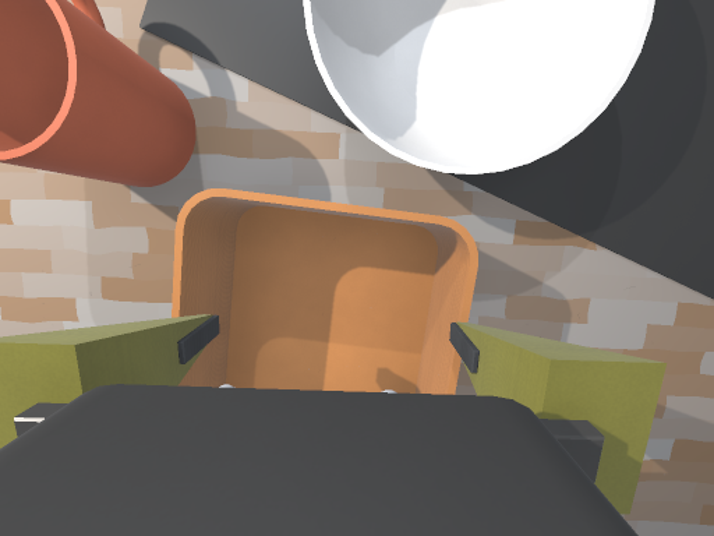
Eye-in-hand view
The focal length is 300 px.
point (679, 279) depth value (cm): 19.8
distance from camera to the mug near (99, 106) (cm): 12.4
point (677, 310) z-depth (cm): 20.2
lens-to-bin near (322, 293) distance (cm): 20.1
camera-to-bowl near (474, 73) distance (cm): 17.9
